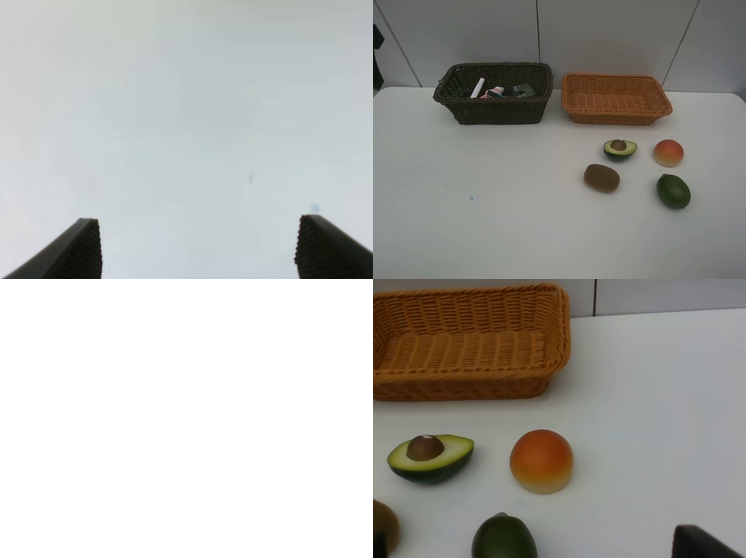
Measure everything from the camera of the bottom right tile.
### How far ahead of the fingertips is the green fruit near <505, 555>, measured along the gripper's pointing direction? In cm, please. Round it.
19 centimetres

